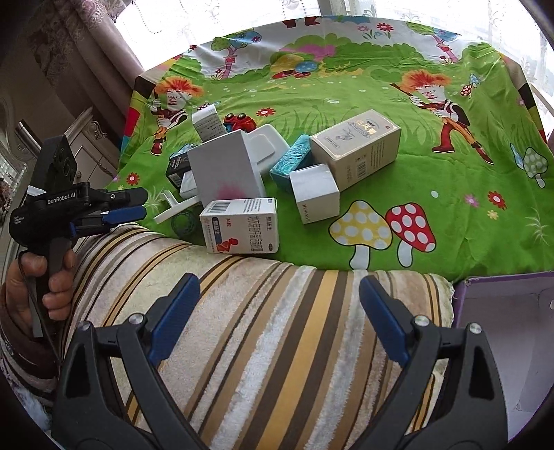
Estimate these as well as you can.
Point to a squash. This image doesn't seem to have a squash in it.
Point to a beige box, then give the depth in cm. (360, 145), 19.5 cm
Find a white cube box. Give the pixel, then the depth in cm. (315, 194), 19.0 cm
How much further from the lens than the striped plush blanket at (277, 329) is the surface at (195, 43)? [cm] about 38.5 cm
